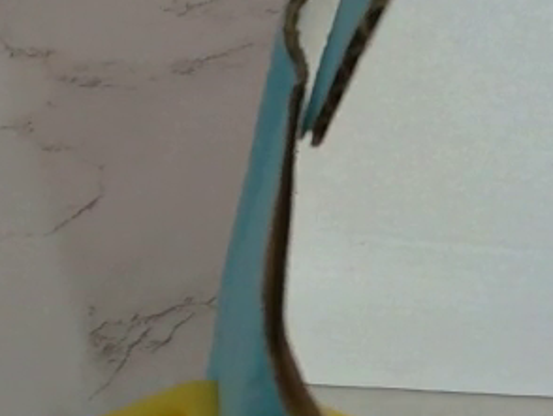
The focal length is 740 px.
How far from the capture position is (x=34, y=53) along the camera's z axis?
0.731 feet

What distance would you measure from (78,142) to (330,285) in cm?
9.1

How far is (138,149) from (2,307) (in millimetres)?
61

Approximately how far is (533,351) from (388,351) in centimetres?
3.3

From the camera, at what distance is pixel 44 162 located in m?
0.199

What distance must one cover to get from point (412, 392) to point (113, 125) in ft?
0.361

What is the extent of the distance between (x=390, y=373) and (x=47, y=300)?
0.274ft

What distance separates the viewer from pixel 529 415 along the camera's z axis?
182mm

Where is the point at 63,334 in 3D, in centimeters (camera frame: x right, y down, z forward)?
(-5.0, 3.0, 17.1)

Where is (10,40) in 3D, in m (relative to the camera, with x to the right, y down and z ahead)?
(-0.083, -0.053, 0.224)

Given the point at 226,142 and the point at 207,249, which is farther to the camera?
the point at 226,142

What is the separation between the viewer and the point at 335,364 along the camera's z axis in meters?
0.173

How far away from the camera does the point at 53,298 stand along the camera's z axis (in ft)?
0.577

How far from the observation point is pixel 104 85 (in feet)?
0.724

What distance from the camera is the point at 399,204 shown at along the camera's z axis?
0.462ft

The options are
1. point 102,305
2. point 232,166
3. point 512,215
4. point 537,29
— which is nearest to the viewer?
point 537,29

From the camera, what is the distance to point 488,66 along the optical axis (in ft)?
0.398

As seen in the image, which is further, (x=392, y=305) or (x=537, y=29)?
(x=392, y=305)

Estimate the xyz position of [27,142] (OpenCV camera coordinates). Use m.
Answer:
(-0.070, -0.019, 0.202)

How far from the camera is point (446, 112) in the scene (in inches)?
5.00

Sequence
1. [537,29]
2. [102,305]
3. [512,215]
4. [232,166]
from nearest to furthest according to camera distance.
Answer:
[537,29], [512,215], [102,305], [232,166]

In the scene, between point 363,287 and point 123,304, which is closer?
point 363,287

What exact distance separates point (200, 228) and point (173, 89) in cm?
5.2
